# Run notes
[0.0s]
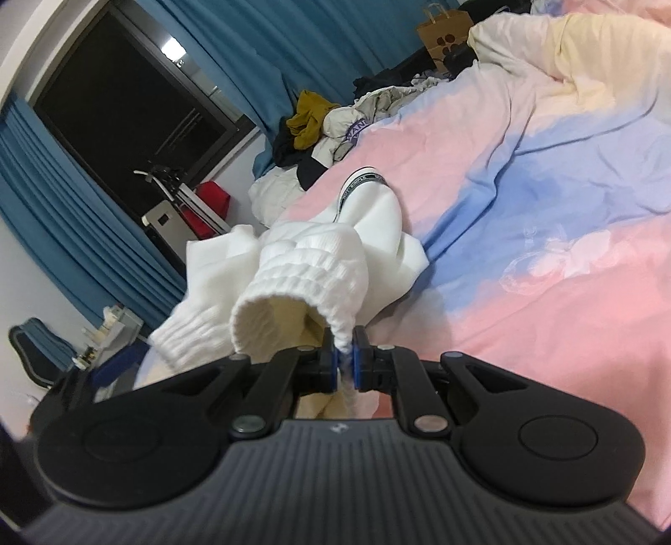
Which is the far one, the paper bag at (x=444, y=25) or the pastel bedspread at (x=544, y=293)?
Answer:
paper bag
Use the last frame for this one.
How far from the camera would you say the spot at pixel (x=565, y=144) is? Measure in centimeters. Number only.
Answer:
29.5
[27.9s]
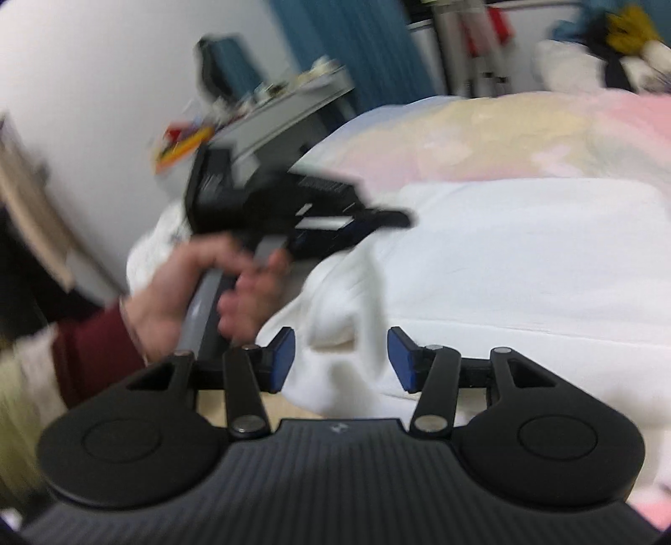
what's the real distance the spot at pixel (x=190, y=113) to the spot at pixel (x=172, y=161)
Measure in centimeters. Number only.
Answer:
45.6
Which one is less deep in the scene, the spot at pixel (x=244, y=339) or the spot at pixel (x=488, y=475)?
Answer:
spot at pixel (x=488, y=475)
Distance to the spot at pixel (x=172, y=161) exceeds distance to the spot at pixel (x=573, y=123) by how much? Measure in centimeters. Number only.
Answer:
89.4
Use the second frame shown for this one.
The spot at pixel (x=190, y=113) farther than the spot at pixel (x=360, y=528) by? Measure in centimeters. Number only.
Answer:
145.9
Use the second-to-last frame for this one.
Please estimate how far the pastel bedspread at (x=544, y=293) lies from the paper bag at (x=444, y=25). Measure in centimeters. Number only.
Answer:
153.1
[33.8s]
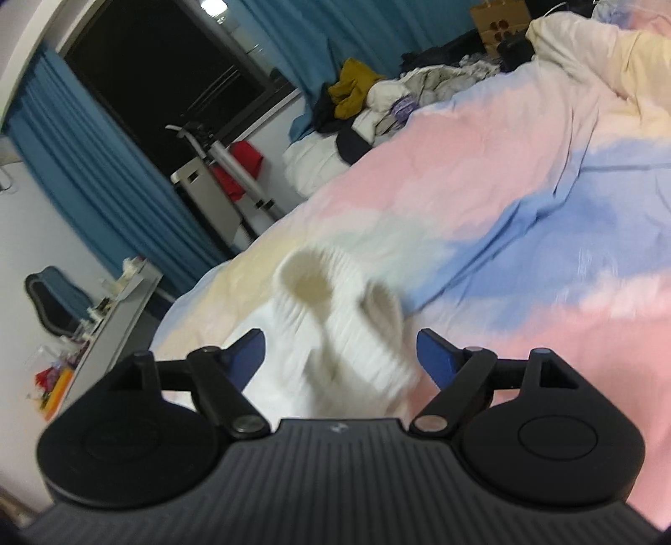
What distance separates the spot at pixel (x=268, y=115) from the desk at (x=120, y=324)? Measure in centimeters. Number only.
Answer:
147.1
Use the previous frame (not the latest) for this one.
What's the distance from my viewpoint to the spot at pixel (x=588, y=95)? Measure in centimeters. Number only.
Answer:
37.4
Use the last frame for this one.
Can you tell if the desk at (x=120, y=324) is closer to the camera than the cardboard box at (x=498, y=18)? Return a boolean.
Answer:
false
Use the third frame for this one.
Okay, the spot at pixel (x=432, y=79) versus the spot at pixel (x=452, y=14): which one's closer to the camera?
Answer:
spot at pixel (x=432, y=79)
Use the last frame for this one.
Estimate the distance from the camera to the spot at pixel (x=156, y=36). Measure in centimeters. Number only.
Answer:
132.6
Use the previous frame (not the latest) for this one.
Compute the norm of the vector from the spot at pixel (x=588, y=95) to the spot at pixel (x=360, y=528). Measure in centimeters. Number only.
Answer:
65.6
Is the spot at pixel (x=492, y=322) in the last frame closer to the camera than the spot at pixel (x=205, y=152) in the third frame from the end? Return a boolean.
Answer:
true
